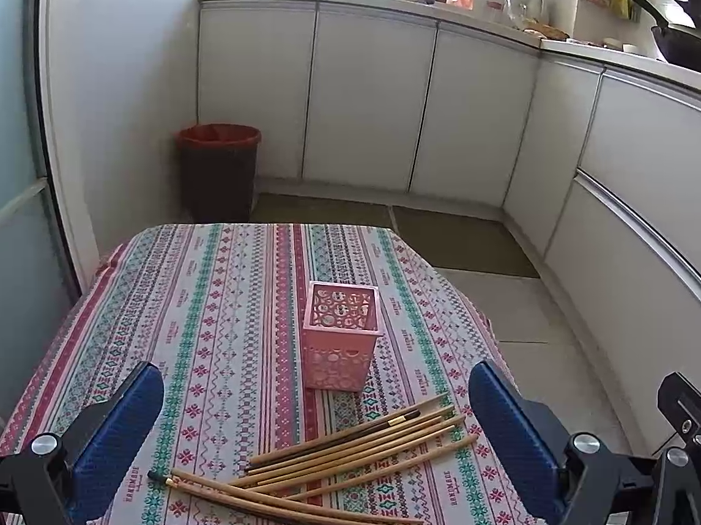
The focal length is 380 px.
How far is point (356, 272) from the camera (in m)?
0.61
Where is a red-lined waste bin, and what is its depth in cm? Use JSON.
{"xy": [218, 155], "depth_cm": 118.6}
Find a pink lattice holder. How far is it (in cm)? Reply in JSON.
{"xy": [340, 332], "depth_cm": 36.1}
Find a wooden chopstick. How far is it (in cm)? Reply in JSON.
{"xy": [465, 442], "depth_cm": 34.8}
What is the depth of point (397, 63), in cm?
122.9
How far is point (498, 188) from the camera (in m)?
1.47
